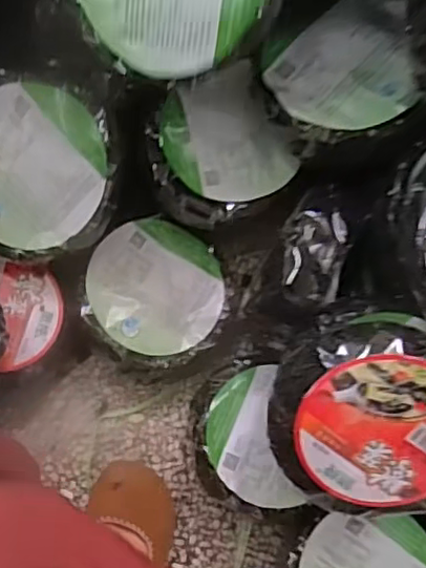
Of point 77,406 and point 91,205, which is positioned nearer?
point 91,205

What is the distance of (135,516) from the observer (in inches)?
24.43

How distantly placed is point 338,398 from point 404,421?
0.059 metres

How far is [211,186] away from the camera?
69.2cm

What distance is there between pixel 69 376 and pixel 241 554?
0.290 metres

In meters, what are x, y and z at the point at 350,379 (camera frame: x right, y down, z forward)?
(0.114, 0.085, 0.547)

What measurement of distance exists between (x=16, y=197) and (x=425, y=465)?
18.24 inches

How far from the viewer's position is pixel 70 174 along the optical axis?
64.0 centimetres

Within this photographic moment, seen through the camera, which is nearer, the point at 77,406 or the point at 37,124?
the point at 37,124

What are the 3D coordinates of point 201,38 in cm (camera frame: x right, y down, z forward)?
(-1.5, -19.0, 56.4)

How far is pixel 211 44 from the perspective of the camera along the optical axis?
1.852ft

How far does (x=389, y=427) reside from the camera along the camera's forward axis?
0.554 meters

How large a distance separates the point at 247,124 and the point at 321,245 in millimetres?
166

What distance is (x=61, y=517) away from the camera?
0.263 meters

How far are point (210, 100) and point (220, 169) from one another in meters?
0.076

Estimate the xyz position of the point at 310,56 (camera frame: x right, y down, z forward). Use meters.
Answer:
(0.083, -0.204, 0.674)

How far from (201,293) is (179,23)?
0.268m

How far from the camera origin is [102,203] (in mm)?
645

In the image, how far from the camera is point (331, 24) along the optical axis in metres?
0.683

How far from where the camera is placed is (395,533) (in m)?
0.666
